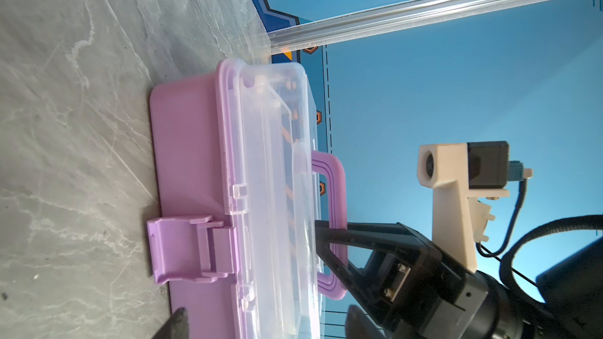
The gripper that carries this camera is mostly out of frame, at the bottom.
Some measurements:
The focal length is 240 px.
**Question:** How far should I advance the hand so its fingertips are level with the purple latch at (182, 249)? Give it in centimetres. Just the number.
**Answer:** 8.2

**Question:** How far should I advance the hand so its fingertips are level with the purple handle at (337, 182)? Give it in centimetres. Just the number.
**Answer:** 11.4

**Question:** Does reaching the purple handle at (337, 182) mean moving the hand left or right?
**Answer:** right

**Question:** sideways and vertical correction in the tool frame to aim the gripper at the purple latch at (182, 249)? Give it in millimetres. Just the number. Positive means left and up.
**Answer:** (+65, -36)

